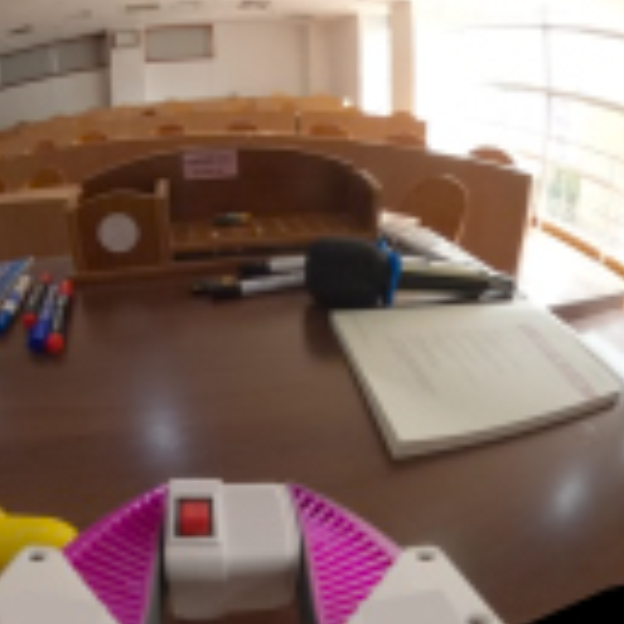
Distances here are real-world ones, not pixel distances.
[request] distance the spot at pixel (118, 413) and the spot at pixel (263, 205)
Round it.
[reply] Approximately 0.41m
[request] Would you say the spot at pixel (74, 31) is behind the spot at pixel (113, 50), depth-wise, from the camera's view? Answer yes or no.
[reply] No
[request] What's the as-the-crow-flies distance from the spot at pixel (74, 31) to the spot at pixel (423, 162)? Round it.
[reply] Approximately 5.57m
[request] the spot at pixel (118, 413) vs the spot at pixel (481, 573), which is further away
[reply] The spot at pixel (118, 413)
